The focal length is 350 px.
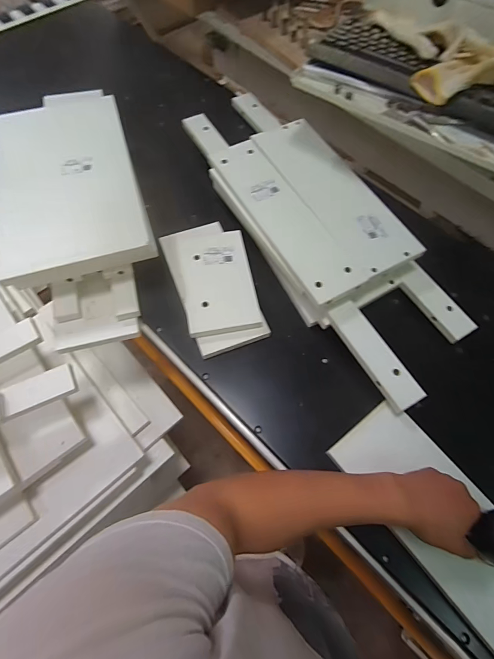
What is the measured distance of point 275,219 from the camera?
64.0 cm

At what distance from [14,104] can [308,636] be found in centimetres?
126.3

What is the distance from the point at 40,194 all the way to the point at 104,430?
0.446m

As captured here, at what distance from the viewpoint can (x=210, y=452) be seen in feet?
4.526

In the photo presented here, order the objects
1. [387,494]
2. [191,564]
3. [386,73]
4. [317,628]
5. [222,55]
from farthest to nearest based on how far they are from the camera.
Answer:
[222,55], [386,73], [387,494], [317,628], [191,564]

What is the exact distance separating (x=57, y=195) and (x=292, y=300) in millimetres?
458

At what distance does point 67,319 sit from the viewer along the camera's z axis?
60.4 centimetres

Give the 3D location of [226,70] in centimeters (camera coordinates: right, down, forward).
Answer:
(-7.4, -96.3, 130.4)

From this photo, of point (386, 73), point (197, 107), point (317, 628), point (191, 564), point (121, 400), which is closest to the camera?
point (191, 564)

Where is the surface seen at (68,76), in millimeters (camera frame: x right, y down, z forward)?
(-507, -717, 997)

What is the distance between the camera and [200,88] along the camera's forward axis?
3.106 ft

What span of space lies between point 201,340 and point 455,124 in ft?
1.761

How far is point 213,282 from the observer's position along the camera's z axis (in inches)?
24.81

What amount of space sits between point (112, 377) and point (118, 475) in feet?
0.698

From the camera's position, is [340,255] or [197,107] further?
[197,107]

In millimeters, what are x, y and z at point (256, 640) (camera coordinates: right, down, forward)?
(6, 190, 215)

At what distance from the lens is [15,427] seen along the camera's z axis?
643 mm

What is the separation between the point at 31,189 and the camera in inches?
24.13

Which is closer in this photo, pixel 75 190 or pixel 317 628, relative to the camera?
pixel 317 628

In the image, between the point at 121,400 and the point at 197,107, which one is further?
the point at 197,107

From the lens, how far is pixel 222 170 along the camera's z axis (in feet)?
2.260

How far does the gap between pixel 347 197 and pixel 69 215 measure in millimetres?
510

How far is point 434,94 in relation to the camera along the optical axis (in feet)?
1.777
